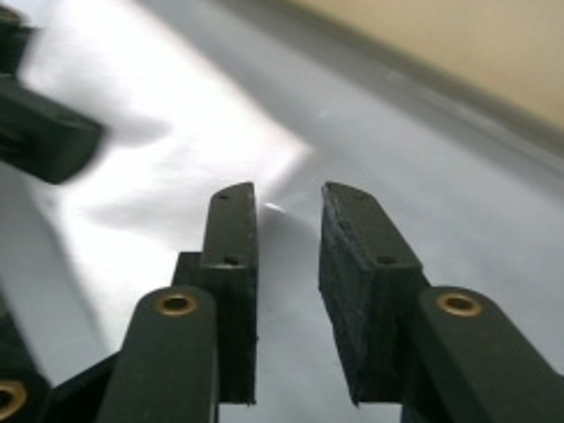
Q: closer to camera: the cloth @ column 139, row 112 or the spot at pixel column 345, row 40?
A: The cloth @ column 139, row 112
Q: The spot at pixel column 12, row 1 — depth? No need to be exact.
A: 29cm
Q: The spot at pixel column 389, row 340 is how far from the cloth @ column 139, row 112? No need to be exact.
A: 11cm
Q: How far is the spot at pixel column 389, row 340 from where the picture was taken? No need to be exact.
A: 7cm
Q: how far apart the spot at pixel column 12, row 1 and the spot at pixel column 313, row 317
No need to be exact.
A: 27cm
